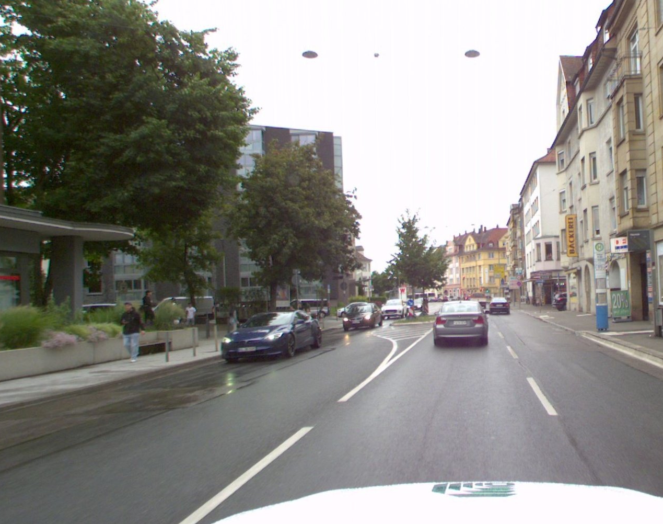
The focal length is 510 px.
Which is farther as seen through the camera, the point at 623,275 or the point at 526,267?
the point at 526,267

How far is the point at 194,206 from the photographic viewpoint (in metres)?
29.3

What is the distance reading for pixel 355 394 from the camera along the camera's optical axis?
8.30 metres

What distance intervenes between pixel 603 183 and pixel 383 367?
21733 mm

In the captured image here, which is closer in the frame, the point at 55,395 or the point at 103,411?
the point at 103,411

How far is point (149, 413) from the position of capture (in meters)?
8.77

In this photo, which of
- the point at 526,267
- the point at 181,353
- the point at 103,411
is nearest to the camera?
the point at 103,411

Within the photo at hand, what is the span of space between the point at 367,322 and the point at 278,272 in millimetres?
7523

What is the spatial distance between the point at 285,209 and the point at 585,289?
65.4ft

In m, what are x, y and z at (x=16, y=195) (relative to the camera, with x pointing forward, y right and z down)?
(33.39, -16.18, -3.41)

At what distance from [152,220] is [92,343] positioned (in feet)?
46.9

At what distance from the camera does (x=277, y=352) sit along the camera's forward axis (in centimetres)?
1561

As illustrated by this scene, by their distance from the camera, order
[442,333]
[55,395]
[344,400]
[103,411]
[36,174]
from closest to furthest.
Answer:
[344,400] < [103,411] < [55,395] < [442,333] < [36,174]

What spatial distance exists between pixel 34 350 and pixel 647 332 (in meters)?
17.8

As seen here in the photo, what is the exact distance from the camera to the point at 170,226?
1236 inches

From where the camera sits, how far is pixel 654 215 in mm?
18146

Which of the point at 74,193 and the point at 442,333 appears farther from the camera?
the point at 74,193

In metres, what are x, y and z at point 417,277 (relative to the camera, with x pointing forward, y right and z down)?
(30.63, 5.41, 0.98)

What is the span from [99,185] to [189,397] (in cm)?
2086

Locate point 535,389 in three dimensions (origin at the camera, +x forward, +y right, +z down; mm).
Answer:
(7457, 3240, 2015)

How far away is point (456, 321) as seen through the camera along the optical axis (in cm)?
1457

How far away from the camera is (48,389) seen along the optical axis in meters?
12.6

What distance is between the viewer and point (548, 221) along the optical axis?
170ft
